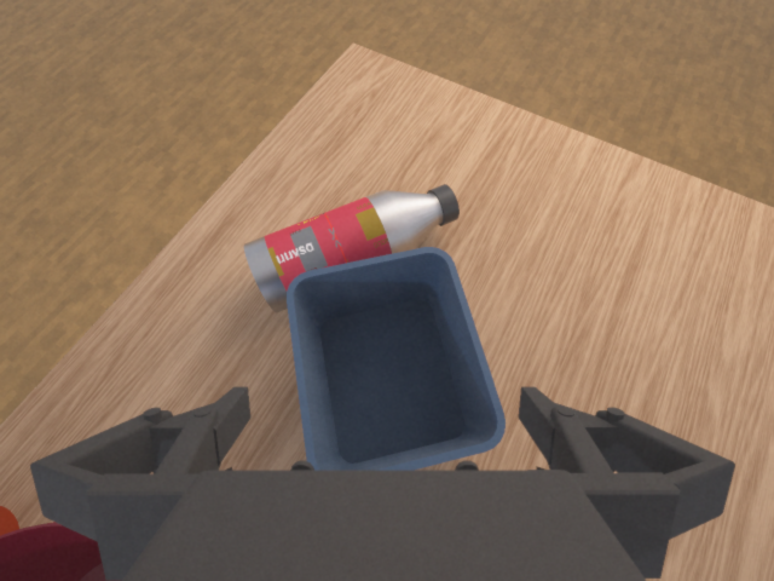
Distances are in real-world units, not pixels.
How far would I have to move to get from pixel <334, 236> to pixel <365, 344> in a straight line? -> 83mm.
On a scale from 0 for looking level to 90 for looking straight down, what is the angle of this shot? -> 68 degrees.
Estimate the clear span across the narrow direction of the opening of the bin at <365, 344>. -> 88mm.
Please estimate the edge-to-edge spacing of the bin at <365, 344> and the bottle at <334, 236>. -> 10mm.
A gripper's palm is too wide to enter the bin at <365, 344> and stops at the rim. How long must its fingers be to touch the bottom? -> 79mm.
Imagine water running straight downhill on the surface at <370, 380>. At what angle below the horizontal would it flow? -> 0 degrees.
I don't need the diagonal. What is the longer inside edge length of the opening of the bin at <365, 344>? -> 103mm.
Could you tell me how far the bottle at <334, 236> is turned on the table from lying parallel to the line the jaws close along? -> 25 degrees.
